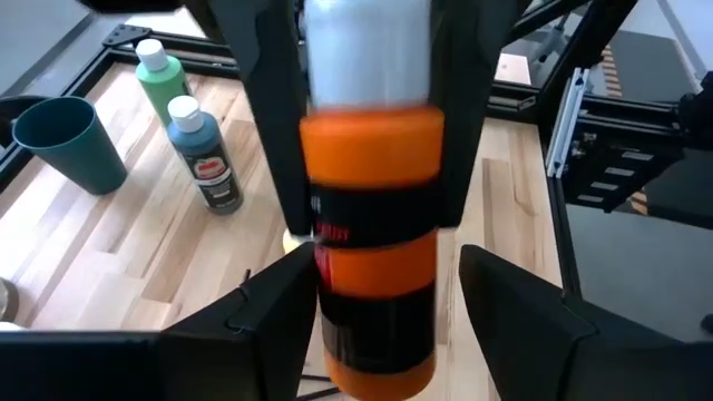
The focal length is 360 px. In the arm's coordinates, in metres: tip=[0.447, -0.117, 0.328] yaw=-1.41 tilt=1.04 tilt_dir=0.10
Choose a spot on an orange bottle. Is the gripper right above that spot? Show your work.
Orange bottle: at (373, 238)
Going straight down, the gripper lands at: (392, 266)
Gap right in the image ≈ -0.010 m
Gap up in the image ≈ -0.011 m (measured in the arm's xy plane; from this camera angle, the point appears above the landing spot)
Image right, in the arm's axes = (cos(yaw), sin(yaw)) = (cos(-1.41), sin(-1.41)) = (0.160, -0.987)
Image up, in the arm's axes = (-sin(yaw), cos(yaw)) = (0.987, 0.160)
Move = gap right * image right + gap up * image up = -0.010 * (0.160, -0.987) + (-0.011) * (0.987, 0.160) = (-0.012, 0.008) m
Target = tip + move = (0.447, -0.117) + (-0.012, 0.008) = (0.435, -0.109) m
Distance to move = sqrt((-0.012)^2 + 0.008^2) = 0.014 m
Lined up (within 0.02 m)? 0.014 < 0.02, so yes
